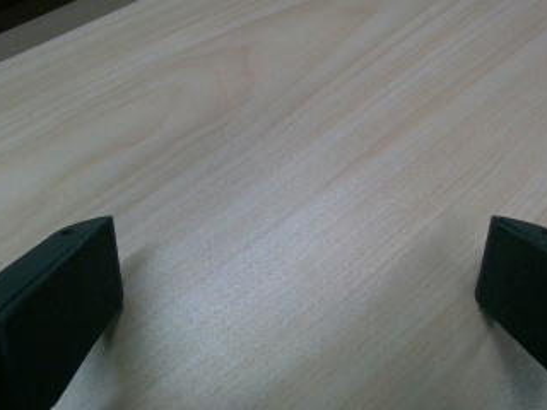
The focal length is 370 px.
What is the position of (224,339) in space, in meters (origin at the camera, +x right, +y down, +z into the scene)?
(-0.011, 0.030, 0.081)

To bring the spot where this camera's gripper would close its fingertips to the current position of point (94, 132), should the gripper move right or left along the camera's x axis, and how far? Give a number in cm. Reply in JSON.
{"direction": "left", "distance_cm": 5.8}

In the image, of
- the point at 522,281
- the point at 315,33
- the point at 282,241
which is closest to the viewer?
the point at 522,281

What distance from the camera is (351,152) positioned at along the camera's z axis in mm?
105

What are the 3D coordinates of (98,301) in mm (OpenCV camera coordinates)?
(-33, 18, 69)

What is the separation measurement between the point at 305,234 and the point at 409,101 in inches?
2.17

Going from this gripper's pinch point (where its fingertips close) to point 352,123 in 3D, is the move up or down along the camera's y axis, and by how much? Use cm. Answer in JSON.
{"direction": "up", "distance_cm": 3.1}

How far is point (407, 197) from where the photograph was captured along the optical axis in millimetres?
98

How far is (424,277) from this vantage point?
0.289 ft

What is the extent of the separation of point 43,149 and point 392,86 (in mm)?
106

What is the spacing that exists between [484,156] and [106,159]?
0.10m

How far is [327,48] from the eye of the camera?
124 millimetres

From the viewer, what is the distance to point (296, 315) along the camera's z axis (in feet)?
0.28

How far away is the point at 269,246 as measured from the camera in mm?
92

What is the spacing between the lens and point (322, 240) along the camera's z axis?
0.305ft

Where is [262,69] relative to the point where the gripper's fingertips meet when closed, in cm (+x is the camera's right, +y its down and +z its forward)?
(-1.0, -5.1, 0.6)

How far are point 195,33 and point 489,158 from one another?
0.10 metres

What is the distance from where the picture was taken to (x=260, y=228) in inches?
3.70

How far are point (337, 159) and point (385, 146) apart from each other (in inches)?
0.57

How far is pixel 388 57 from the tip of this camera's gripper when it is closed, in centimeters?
6.5

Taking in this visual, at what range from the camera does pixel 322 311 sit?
85mm

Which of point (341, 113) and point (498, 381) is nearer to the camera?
point (498, 381)

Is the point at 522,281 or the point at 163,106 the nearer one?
the point at 522,281

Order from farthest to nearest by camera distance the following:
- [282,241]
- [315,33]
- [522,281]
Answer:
[315,33]
[282,241]
[522,281]

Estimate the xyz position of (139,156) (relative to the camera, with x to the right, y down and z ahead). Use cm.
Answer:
(-3.8, -1.4, 10.3)

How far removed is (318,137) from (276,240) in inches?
1.34

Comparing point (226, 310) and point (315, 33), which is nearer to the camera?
point (226, 310)
